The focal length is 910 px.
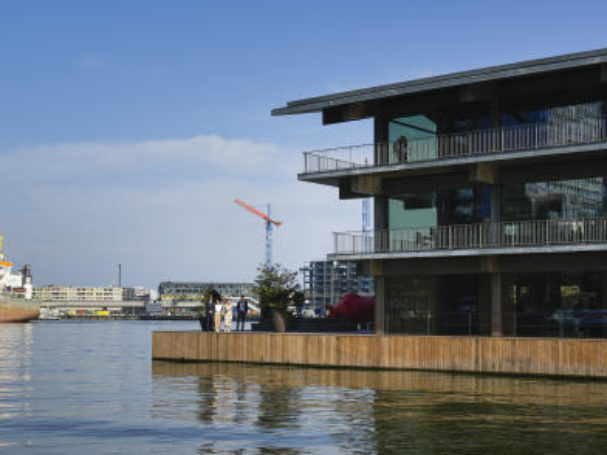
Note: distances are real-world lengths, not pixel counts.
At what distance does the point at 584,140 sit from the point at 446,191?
7014 mm

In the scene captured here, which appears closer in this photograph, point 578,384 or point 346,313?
point 578,384

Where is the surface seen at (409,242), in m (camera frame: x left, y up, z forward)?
(-4.66, -0.70, 40.51)

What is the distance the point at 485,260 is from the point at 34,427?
25.3 metres

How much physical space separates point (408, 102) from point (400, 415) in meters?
25.3

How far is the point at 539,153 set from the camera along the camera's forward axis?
35.9 meters

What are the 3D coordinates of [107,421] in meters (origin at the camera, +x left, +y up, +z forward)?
(3.91, -3.87, 17.69)

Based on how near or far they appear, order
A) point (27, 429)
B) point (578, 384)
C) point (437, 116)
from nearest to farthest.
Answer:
point (27, 429)
point (578, 384)
point (437, 116)

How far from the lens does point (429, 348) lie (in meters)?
31.0

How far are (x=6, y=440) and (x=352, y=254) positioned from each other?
27039mm

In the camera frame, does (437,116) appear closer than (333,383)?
No

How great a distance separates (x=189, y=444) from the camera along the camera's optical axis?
1433 centimetres

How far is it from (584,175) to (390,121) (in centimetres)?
959

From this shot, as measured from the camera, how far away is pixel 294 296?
176 feet

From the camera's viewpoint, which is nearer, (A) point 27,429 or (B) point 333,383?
(A) point 27,429

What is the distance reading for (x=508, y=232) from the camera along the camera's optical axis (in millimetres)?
37112

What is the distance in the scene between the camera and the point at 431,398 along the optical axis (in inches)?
888

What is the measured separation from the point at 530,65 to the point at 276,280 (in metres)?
23.9

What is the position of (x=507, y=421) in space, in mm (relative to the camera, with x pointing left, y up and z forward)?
(-3887, -3739, 17404)

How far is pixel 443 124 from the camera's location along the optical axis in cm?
4114

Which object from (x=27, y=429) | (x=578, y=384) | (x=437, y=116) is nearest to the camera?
(x=27, y=429)

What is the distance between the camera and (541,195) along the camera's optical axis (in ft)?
125

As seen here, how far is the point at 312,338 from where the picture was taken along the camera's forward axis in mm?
33269
